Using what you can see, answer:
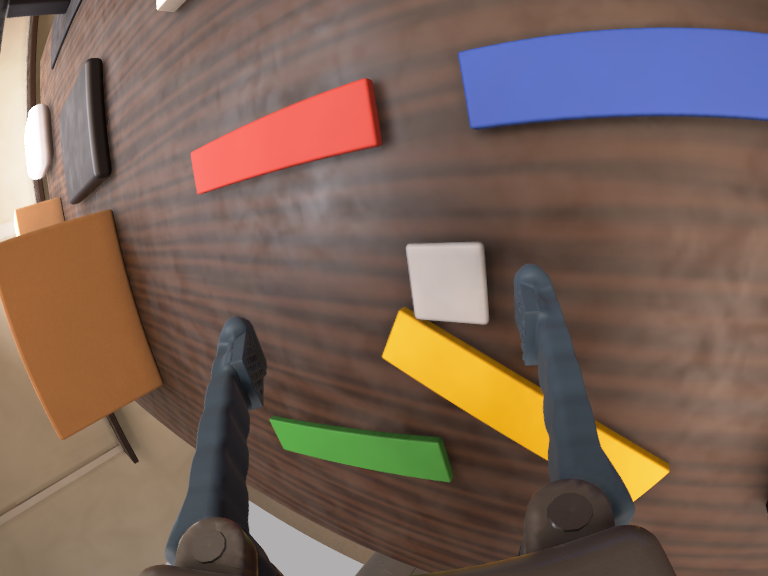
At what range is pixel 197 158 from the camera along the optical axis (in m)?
0.32

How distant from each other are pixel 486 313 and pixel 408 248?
6.1 cm

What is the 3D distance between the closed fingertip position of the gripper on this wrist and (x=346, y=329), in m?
0.12

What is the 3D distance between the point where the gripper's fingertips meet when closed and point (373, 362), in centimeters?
12.1

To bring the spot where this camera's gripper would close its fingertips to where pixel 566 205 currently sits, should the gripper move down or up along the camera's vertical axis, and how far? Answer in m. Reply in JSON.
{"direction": "up", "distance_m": 0.059}

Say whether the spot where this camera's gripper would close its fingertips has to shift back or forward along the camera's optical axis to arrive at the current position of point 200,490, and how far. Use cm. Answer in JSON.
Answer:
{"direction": "back", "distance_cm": 9.5}

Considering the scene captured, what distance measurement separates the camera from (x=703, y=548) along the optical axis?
6.71 inches

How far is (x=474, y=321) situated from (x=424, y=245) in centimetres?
5.4

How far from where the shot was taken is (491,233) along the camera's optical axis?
0.675 ft

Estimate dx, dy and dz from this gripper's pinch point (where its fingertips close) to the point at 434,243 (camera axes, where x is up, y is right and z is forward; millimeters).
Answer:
(41, 30, 42)

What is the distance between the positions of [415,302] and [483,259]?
5.4 cm

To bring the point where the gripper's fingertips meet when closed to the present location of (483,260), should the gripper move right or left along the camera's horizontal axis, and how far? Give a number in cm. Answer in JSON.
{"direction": "right", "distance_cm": 5.6}

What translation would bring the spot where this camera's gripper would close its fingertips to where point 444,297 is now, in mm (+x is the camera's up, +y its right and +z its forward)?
(9, 36, 47)

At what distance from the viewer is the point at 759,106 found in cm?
9.5

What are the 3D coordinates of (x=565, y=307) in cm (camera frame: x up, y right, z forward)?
(-1.1, 10.3, 19.5)

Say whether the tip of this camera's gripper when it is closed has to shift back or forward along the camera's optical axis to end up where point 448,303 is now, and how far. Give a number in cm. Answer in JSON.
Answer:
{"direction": "forward", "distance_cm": 4.7}

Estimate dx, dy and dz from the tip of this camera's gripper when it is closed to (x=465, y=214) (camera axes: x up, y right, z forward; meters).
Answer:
(0.058, 0.047, 0.034)

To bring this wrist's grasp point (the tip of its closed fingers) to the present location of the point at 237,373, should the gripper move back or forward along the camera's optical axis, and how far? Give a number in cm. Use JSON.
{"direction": "back", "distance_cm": 3.6}

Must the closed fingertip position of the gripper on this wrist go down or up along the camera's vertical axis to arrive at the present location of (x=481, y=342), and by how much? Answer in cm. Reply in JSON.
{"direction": "down", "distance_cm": 2.0}

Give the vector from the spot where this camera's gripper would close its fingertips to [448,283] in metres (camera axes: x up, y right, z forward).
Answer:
(0.018, 0.038, 0.043)
